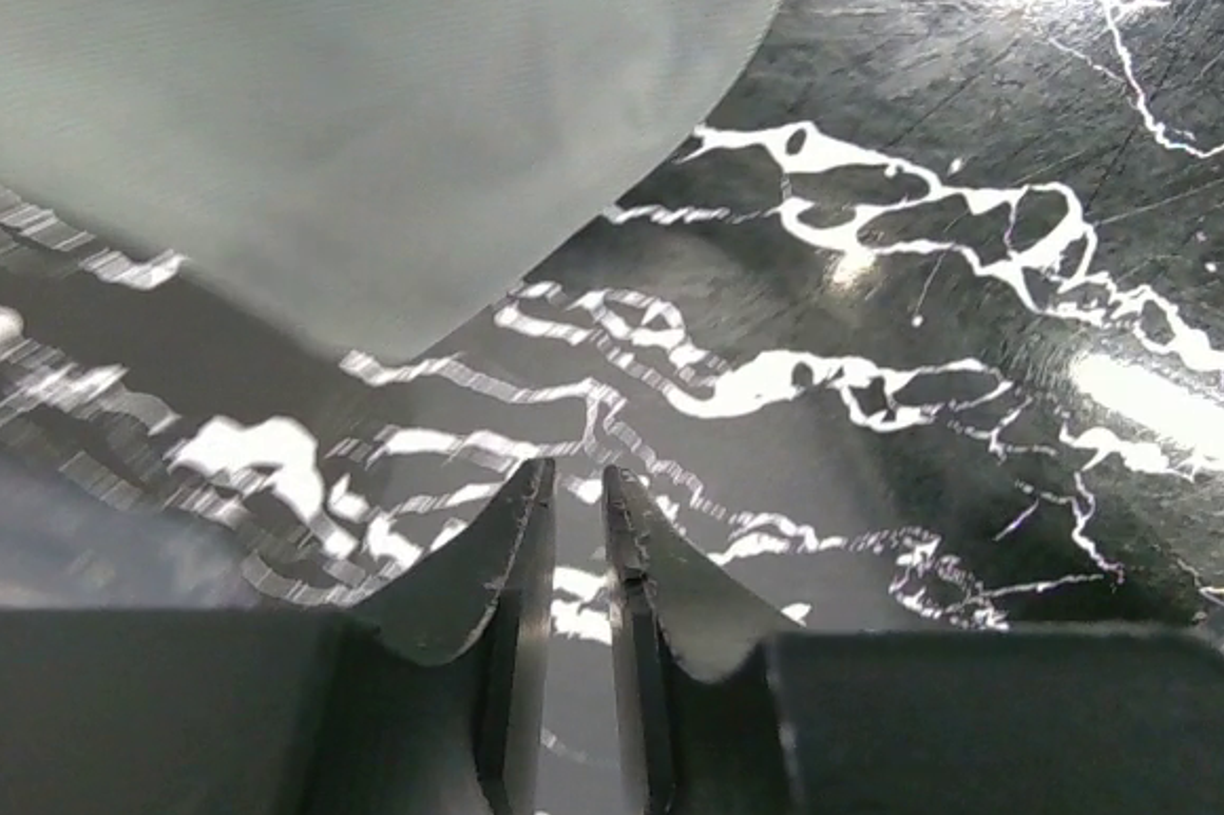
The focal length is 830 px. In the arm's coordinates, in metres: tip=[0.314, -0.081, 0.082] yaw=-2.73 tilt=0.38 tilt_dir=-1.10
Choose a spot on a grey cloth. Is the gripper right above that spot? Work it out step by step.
Grey cloth: at (359, 89)
Where the gripper would land: (589, 330)
Offset right in the picture ≈ -0.051 m
Offset up in the picture ≈ 0.060 m
Picture right, in the arm's axes = (cos(yaw), sin(yaw)) = (cos(-2.73), sin(-2.73)) = (-0.916, -0.400)
Picture up, in the arm's axes = (-sin(yaw), cos(yaw)) = (0.400, -0.916)
Move = offset right × picture right + offset up × picture up = -0.051 × (-0.916, -0.400) + 0.060 × (0.400, -0.916) = (0.071, -0.035) m
Target = tip + move = (0.314, -0.081) + (0.071, -0.035) = (0.385, -0.116) m
Length of the move = √(0.071² + (-0.035)²) = 0.079 m
Lined up (within 0.02 m)? 0.079 ≥ 0.02, so no
